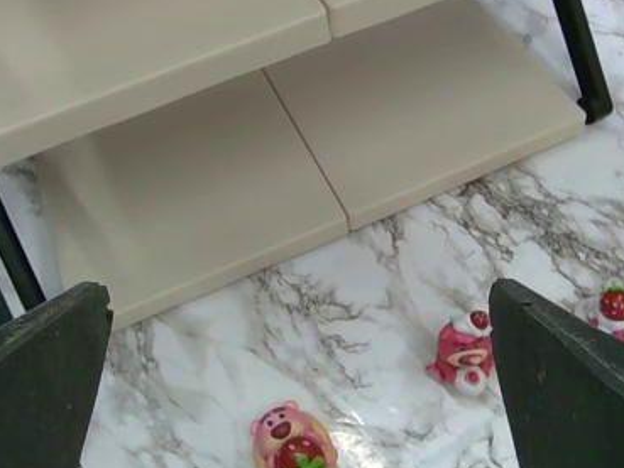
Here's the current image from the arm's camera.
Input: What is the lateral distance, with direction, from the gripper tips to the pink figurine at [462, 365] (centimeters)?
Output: Right: 10.3 cm
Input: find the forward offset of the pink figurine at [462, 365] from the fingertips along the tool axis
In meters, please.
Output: About 0.129 m
